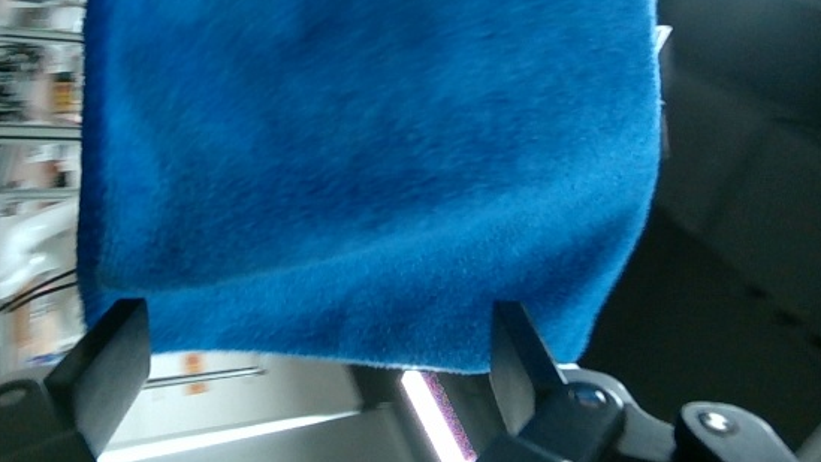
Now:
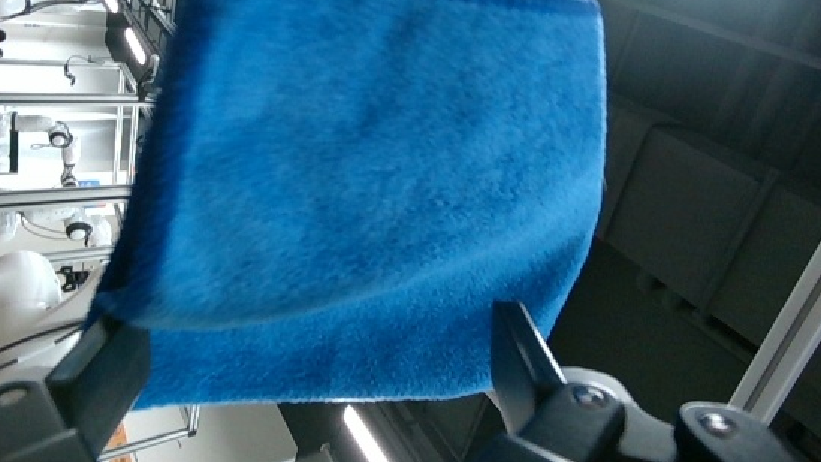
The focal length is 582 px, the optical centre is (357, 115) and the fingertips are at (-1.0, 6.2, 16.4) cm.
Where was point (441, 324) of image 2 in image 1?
[464, 296]
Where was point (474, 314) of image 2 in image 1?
[504, 288]
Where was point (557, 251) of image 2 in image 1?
[604, 224]
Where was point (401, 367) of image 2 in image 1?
[417, 337]
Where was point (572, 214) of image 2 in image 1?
[611, 178]
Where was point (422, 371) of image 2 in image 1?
[440, 343]
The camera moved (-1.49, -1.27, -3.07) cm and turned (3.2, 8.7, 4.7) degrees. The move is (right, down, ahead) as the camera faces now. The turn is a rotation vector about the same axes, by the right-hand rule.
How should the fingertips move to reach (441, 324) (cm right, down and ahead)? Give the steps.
In image 1: (464, 296)
Lens distortion: small
Corrected for the turn = (464, 296) rotated by (-3.2, -8.7, -4.7) degrees = (391, 323)
Shift in x = 391 - 441 = -50 px
Pixels from centre = 391 - 357 = 34 px
Depth = (focal length * move right - pixels from centre * move ahead) / shift = (582 * (-1.49) - 34 * (-3.07)) / (-50) = (-867.18 - (-104.38)) / (-50) = -762.8 / (-50) = 15.3 cm
Right of the camera = (x - centre x) * depth / focal length = (441 - 357) * 15.3 / 582 = 2.2 cm
Down from the camera = (y - centre y) * depth / focal length = (324 - 115) * 15.3 / 582 = 5.5 cm
Offset = (right, down, depth) - fingertips = (2.2, 5.5, 15.3) - (-1.0, 6.2, 16.4) = (3.2, -0.7, -1.1) cm
Between the fingers? maybe
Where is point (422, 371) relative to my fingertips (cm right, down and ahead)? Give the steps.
In image 1: (440, 343)
Lens distortion: small
Corrected for the turn = (440, 343) rotated by (-3.2, -8.7, -4.7) degrees = (372, 374)
Shift in x = 372 - 422 = -50 px
Pixels from centre = 372 - 357 = 15 px
Depth = (focal length * move right - pixels from centre * move ahead) / shift = (582 * (-1.49) - 15 * (-3.07)) / (-50) = (-867.18 - (-46.05)) / (-50) = -821.13 / (-50) = 16.4 cm
Right of the camera = (x - centre x) * depth / focal length = (422 - 357) * 16.4 / 582 = 1.8 cm
Down from the camera = (y - centre y) * depth / focal length = (371 - 115) * 16.4 / 582 = 7.2 cm
Offset = (right, down, depth) - fingertips = (1.8, 7.2, 16.4) - (-1.0, 6.2, 16.4) = (2.8, 1.0, 0.0) cm
Between the fingers? maybe
